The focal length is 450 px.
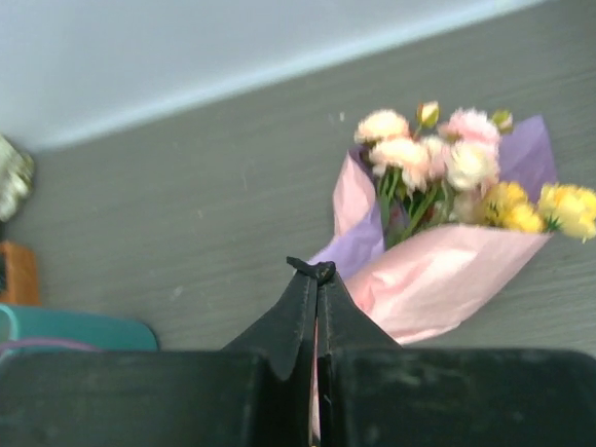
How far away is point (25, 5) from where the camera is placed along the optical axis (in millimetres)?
612

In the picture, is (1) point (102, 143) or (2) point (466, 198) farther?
(1) point (102, 143)

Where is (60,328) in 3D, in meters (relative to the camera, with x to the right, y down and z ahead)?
(-0.255, 0.113, 0.490)

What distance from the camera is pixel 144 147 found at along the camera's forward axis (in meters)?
0.777

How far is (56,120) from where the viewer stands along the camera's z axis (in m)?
0.818

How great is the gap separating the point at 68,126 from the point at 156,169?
222 mm

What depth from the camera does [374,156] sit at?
52.2 centimetres

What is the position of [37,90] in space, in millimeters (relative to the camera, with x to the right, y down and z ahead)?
(-426, -217, 751)

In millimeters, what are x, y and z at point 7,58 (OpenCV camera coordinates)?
(-434, -248, 687)

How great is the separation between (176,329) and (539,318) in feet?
1.532

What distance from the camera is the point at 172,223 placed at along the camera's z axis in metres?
0.698

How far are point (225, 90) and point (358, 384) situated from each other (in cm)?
77.7

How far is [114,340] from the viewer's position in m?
0.555

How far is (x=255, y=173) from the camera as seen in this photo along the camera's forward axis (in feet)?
2.238

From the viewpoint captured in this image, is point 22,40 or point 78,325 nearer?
point 78,325

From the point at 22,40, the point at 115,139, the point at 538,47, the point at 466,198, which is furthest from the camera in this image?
the point at 115,139

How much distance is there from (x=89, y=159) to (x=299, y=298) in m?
0.798

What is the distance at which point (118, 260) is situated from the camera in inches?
27.77

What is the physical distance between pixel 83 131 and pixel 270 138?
377 millimetres

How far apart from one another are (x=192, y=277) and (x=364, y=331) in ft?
1.922

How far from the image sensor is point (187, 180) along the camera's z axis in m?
0.720

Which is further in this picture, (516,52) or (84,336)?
(516,52)

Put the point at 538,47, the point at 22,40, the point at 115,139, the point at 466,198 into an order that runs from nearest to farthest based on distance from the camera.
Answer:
the point at 466,198 → the point at 538,47 → the point at 22,40 → the point at 115,139
